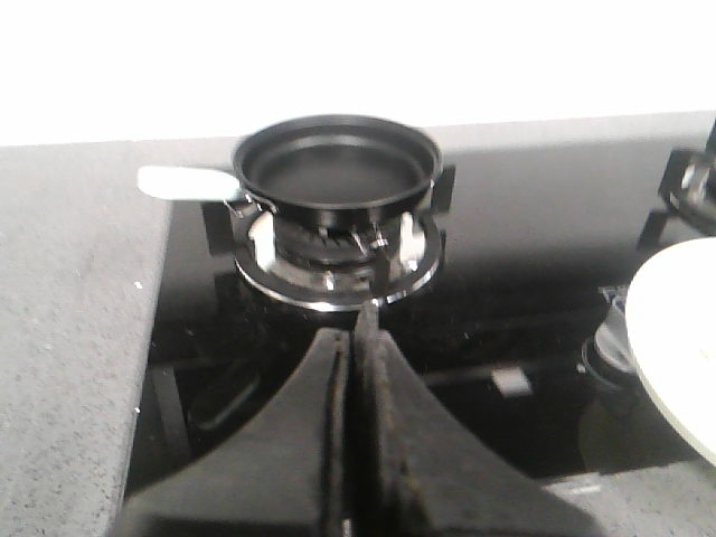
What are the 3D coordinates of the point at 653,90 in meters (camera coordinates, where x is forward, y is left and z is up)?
(0.785, -0.418, 0.218)

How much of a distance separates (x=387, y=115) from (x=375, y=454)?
2.190ft

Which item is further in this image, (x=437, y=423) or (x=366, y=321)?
(x=366, y=321)

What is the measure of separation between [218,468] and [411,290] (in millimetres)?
368

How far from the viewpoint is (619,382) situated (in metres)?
0.358

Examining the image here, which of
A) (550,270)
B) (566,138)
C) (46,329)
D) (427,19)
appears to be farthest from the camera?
(566,138)

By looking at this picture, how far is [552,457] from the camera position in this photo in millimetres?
313

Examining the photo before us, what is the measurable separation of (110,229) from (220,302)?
0.159 meters

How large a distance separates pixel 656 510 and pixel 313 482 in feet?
0.983

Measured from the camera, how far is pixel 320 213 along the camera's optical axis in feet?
1.223

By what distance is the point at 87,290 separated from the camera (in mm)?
431

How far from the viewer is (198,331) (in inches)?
15.43

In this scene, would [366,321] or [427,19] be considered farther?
[427,19]

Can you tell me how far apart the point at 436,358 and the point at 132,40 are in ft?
1.592

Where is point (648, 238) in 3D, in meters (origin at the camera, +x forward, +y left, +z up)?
(0.501, -0.262, 0.004)

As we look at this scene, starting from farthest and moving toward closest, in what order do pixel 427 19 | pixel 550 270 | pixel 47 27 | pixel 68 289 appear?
pixel 427 19, pixel 47 27, pixel 550 270, pixel 68 289

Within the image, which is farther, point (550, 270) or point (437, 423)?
point (550, 270)

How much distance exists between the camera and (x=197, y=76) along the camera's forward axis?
64.4cm

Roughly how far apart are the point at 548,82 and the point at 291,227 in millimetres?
479

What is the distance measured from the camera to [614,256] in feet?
1.565

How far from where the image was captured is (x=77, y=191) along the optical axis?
56.0 centimetres

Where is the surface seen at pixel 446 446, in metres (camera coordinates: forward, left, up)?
(0.074, -0.012, -0.027)

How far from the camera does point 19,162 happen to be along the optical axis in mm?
609
